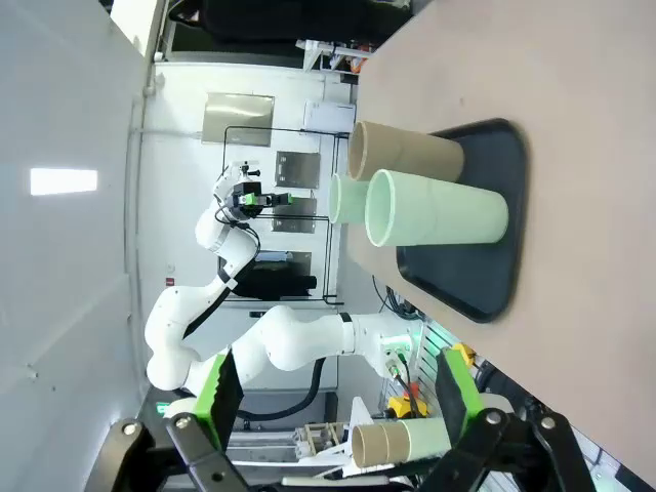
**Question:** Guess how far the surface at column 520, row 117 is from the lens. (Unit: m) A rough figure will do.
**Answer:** Its depth is about 0.39 m.

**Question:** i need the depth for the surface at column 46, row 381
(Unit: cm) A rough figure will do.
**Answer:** Depth: 190 cm.

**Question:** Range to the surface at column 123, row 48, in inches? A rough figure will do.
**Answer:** Maybe 111 in.

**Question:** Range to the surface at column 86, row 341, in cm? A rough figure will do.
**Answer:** Close to 265 cm.

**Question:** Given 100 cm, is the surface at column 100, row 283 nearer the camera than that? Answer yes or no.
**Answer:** no

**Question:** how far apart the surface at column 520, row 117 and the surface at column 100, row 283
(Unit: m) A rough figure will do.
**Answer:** roughly 3.58 m

